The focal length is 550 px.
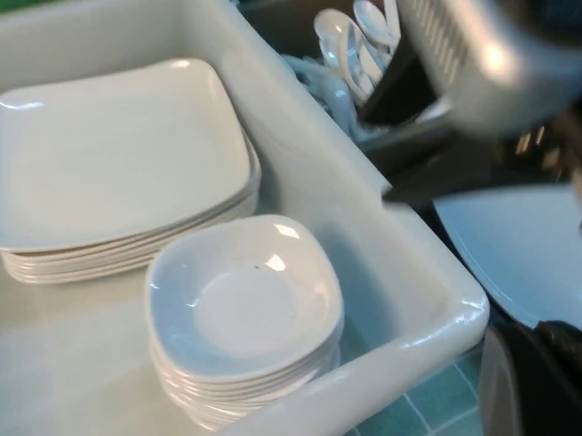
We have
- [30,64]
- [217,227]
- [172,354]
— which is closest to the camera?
[172,354]

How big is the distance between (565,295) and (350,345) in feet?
0.65

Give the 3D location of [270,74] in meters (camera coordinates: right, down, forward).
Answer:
(-0.018, -0.126, 0.485)

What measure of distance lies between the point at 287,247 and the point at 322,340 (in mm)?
84

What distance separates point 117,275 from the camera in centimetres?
51.5

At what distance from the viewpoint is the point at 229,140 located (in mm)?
530

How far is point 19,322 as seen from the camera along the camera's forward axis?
1.599ft

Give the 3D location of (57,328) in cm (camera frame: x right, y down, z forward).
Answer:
(-20.1, 9.5, 48.2)

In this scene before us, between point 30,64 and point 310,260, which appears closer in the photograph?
point 310,260

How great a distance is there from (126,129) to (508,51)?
503mm

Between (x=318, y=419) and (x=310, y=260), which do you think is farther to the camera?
(x=310, y=260)

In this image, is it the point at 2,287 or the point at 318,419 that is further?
the point at 2,287

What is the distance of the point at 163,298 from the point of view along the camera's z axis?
373 mm

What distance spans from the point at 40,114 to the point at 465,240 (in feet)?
1.45

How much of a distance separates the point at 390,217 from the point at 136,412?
24.8 centimetres

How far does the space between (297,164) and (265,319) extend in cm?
14.9

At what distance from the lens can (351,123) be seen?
58.9 centimetres

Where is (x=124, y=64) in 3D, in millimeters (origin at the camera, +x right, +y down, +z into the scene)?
(-187, -174, 632)

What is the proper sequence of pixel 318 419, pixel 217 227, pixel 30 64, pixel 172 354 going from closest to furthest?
pixel 318 419, pixel 172 354, pixel 217 227, pixel 30 64

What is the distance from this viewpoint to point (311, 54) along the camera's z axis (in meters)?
0.75

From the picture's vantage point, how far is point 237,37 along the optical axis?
53.5 centimetres

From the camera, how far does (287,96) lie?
0.46 m

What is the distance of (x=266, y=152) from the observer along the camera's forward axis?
533 millimetres
